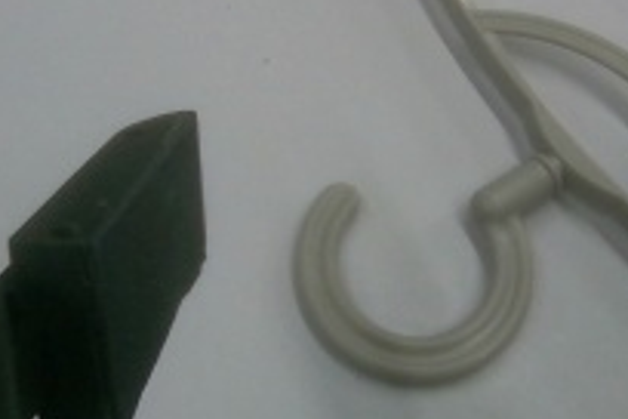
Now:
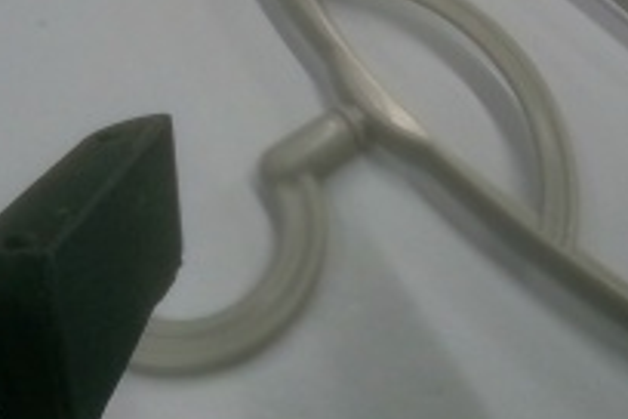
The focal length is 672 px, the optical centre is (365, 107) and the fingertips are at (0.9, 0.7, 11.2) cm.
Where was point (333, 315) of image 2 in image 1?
[540, 342]
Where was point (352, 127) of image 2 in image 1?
[553, 176]
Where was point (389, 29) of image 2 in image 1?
[572, 85]
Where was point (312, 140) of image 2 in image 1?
[517, 185]
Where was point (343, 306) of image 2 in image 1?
[548, 335]
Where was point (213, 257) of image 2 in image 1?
[430, 283]
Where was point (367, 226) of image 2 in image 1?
[563, 265]
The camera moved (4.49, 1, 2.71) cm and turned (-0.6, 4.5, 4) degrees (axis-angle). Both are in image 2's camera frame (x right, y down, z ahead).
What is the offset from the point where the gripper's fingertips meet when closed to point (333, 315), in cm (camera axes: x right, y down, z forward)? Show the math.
Match in image 1: (540, 342)
Lens distortion: small
Without the rotation = (540, 342) rotated by (0.6, -4.5, -4) degrees = (499, 319)
Shift in x = 499 - 333 = 166 px
Pixels from centre = 499 - 365 = 134 px
Depth = (focal length × move right - pixels from centre × move ahead) / shift = (672 × 4.49 - 134 × 2.71) / 166 = (3017.28 - 363.14) / 166 = 2654.14 / 166 = 16.0 cm
Right of the camera = (x - centre x) × depth / focal length = (333 - 365) × 16.0 / 672 = -0.8 cm
Down from the camera = (y - centre y) × depth / focal length = (315 - 107) × 16.0 / 672 = 5.0 cm
Offset = (right, down, depth) - fingertips = (-0.8, 5.0, 16.0) - (0.9, 0.7, 11.2) = (-1.7, 4.3, 4.8) cm
Would closing now pinch that exact spot? no
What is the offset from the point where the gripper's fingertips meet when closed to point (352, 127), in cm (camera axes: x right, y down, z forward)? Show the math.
Match in image 1: (553, 176)
Lens distortion: small
Without the rotation = (553, 176) rotated by (0.6, -4.5, -4) degrees = (501, 156)
Shift in x = 501 - 352 = 149 px
Pixels from centre = 501 - 365 = 136 px
Depth = (focal length × move right - pixels from centre × move ahead) / shift = (672 × 4.49 - 136 × 2.71) / 149 = (3017.28 - 368.56) / 149 = 2648.72 / 149 = 17.8 cm
Right of the camera = (x - centre x) × depth / focal length = (352 - 365) × 17.8 / 672 = -0.3 cm
Down from the camera = (y - centre y) × depth / focal length = (127 - 107) × 17.8 / 672 = 0.5 cm
Offset = (right, down, depth) - fingertips = (-0.3, 0.5, 17.8) - (0.9, 0.7, 11.2) = (-1.2, -0.2, 6.6) cm
Would closing now pinch that exact spot? no
